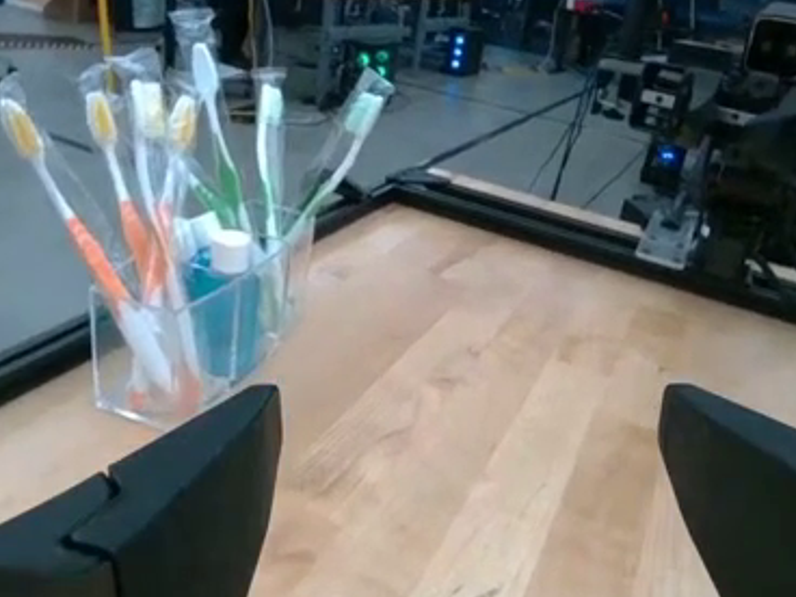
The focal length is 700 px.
the toothbrush at (x=204, y=61) distance (gripper tips): 36.6 cm
lateral move to align with the blue bottle at (x=221, y=280): left 11.9 cm
TCP approach offset of the blue bottle at (x=221, y=280): 29.6 cm
